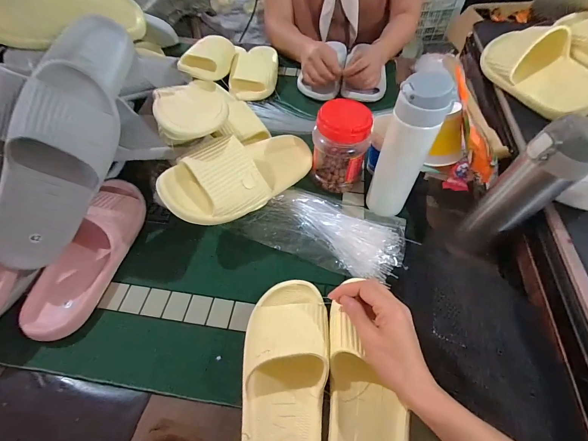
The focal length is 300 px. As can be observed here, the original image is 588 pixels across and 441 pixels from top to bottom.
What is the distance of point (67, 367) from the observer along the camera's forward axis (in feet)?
1.26

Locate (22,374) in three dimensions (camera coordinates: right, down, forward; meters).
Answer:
(-0.329, 0.187, 0.366)

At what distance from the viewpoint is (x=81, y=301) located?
0.41 metres

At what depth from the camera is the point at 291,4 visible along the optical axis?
0.86 meters

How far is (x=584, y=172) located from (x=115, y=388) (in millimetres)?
595

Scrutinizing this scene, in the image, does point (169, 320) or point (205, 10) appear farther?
point (205, 10)

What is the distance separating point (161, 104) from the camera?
456mm

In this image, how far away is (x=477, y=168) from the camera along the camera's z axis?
1.413ft

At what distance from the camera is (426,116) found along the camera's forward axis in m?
0.37

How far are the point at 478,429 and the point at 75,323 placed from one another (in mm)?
473

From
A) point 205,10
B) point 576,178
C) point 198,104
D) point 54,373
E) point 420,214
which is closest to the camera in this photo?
point 576,178

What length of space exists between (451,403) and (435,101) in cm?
32.3

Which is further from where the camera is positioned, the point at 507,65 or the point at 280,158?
the point at 507,65

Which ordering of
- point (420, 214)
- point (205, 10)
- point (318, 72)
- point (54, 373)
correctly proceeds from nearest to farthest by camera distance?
1. point (54, 373)
2. point (420, 214)
3. point (318, 72)
4. point (205, 10)

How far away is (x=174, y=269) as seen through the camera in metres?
0.46

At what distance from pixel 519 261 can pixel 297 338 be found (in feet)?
1.16

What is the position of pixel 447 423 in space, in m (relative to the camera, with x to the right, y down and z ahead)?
(0.143, 0.189, 0.281)

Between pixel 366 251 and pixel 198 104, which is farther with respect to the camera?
pixel 198 104

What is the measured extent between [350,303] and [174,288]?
0.25 m

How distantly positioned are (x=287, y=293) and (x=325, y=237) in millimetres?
118

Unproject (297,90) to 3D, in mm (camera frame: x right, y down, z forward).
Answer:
(8, -334, 776)

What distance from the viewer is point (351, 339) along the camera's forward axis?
0.34 m

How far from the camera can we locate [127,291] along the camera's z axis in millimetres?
437
